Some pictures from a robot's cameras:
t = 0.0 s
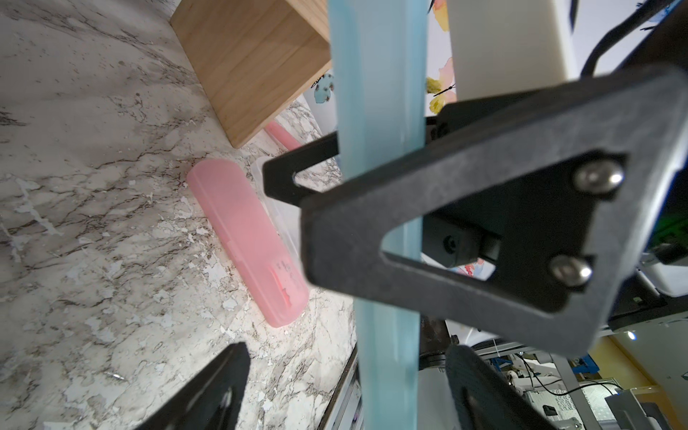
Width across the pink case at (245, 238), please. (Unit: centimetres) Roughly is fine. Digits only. 7
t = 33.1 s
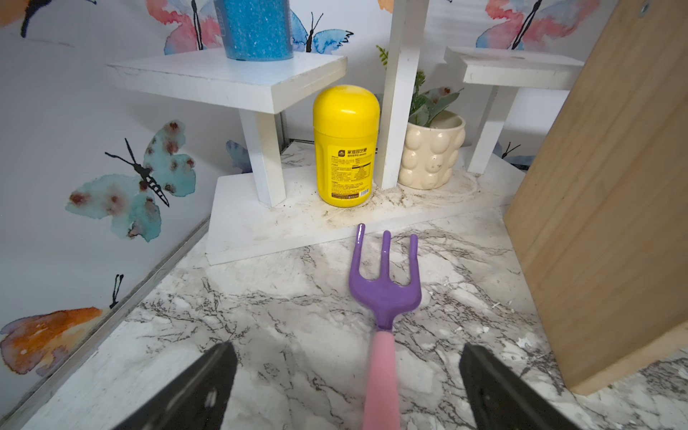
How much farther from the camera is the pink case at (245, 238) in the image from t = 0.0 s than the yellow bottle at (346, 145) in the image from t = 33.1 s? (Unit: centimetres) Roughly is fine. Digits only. 5
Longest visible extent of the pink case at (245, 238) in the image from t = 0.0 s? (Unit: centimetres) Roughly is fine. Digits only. 22
